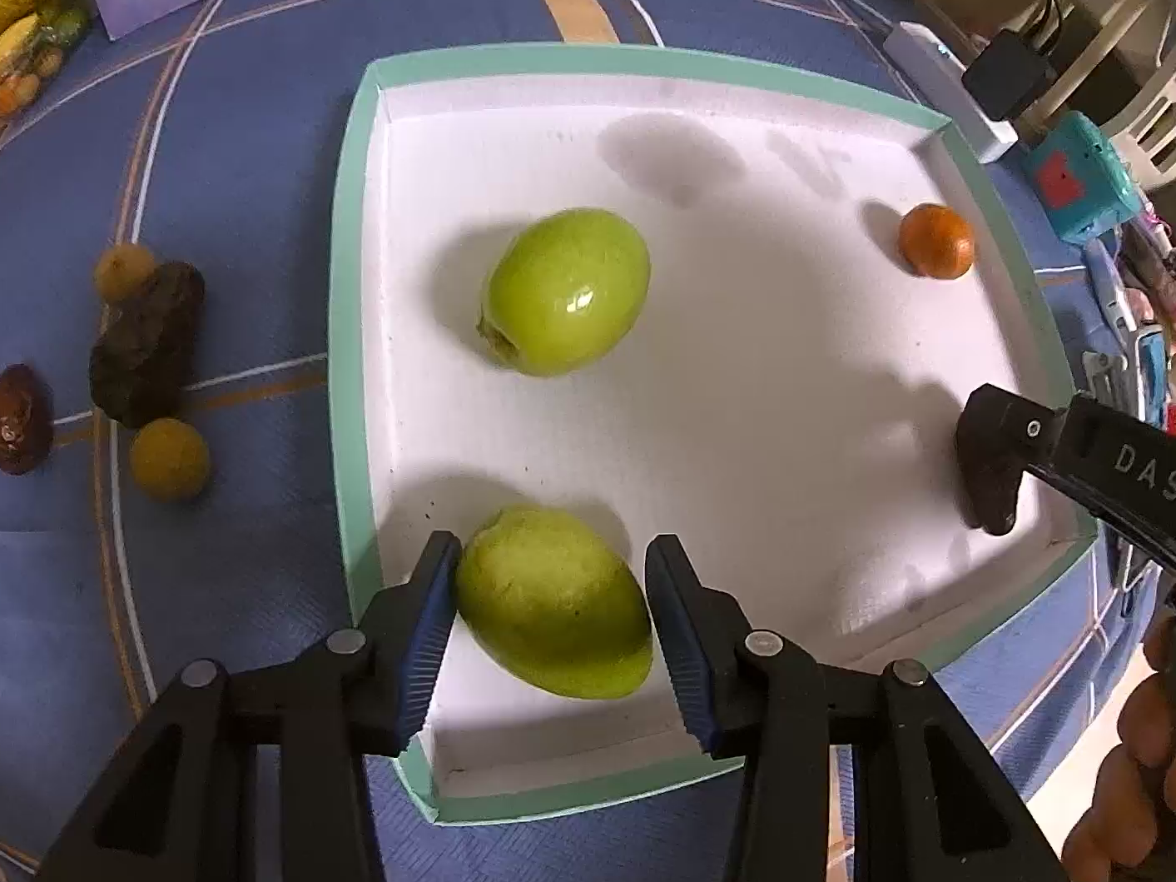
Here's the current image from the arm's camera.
Operator: Tell me the width of the glossy green fruit at (x=563, y=291) in the real world.
[a] 24 millimetres
[b] 12 millimetres
[c] 104 millimetres
[d] 50 millimetres
Robot: d
Operator: what is distance of the small orange at (x=935, y=241) to the camera
[a] 154 millimetres
[b] 86 millimetres
[c] 277 millimetres
Robot: a
Operator: I'd like the distance from the camera to the glossy green fruit at (x=563, y=291).
[a] 56 millimetres
[b] 116 millimetres
Robot: b
